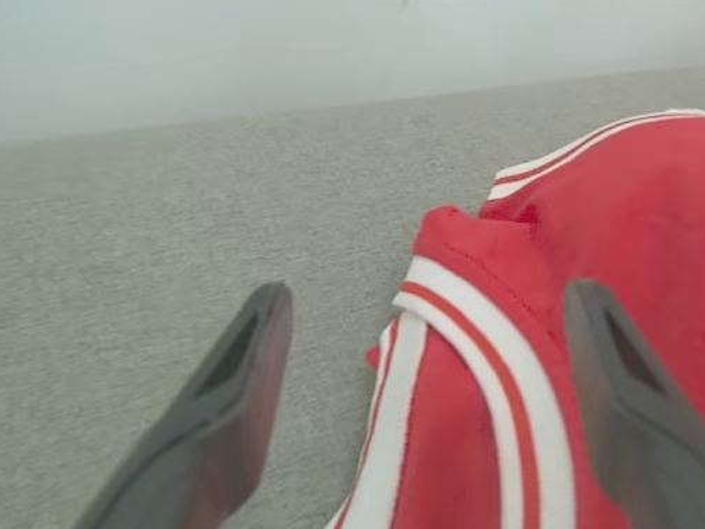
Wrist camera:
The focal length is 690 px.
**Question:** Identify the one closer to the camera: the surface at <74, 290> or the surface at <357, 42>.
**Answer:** the surface at <74, 290>

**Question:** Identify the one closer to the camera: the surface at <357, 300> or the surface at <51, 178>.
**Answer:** the surface at <357, 300>

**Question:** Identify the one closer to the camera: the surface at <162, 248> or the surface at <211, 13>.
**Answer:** the surface at <162, 248>

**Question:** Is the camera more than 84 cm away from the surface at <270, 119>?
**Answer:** nope

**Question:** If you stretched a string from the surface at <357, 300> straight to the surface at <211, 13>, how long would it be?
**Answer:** 29.6 cm

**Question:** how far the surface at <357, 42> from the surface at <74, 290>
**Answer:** 32.4 cm

